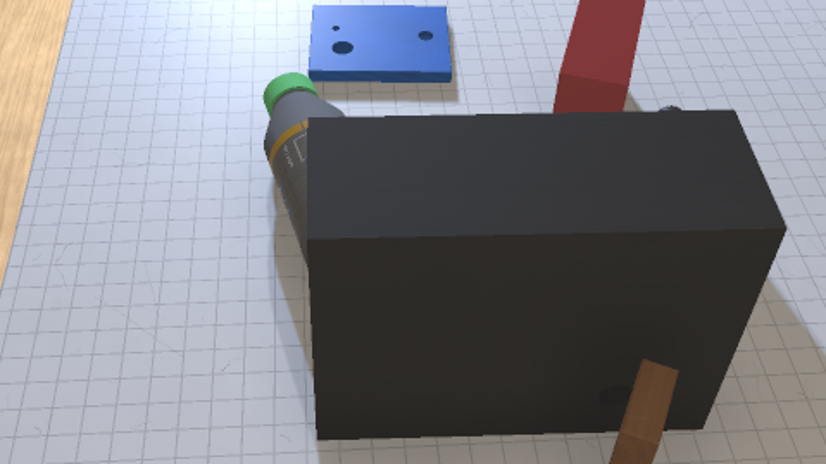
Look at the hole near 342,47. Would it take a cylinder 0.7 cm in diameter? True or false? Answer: True.
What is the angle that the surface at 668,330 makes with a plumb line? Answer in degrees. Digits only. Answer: 0
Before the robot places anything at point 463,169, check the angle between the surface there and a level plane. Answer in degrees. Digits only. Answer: 0
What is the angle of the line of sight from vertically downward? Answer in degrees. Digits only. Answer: 43
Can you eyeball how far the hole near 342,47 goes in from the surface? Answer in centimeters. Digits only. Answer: 0.5
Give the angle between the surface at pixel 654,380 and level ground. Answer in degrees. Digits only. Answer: 0
